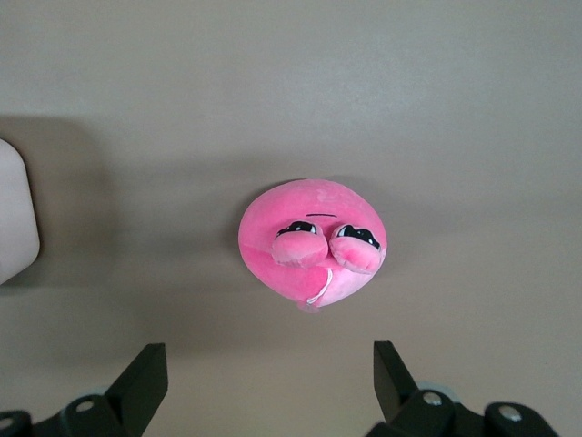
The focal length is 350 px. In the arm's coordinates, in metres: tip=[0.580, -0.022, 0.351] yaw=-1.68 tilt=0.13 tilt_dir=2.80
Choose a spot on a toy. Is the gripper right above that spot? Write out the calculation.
Toy: at (311, 238)
Going straight down, the gripper lands at: (285, 237)
Offset right in the image: about 0.024 m
Offset up in the image: about 0.002 m
Image right, in the arm's axes = (cos(yaw), sin(yaw)) = (cos(-1.68), sin(-1.68)) = (-0.109, -0.994)
Image up, in the arm's axes = (-sin(yaw), cos(yaw)) = (0.994, -0.109)
Move = offset right * image right + offset up * image up = 0.024 * (-0.109, -0.994) + 0.002 * (0.994, -0.109) = (-0.001, -0.024) m
Target = tip + move = (0.580, -0.022) + (-0.001, -0.024) = (0.579, -0.046) m
Distance to move = sqrt((-0.001)^2 + (-0.024)^2) = 0.024 m
Lined up (within 0.02 m)? 0.024 >= 0.02, so no
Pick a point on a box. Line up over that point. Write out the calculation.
Box: at (13, 214)
Going straight down, the gripper lands at: (285, 237)
Offset right in the image: about -0.350 m
Offset up in the image: about 0.001 m
Image right, in the arm's axes = (cos(yaw), sin(yaw)) = (cos(-1.68), sin(-1.68)) = (-0.109, -0.994)
Image up, in the arm's axes = (-sin(yaw), cos(yaw)) = (0.994, -0.109)
Move = offset right * image right + offset up * image up = -0.350 * (-0.109, -0.994) + 0.001 * (0.994, -0.109) = (0.039, 0.348) m
Target = tip + move = (0.580, -0.022) + (0.039, 0.348) = (0.619, 0.326) m
Distance to move = sqrt(0.039^2 + 0.348^2) = 0.350 m
Lined up before the move (within 0.02 m)? 0.350 >= 0.02, so no
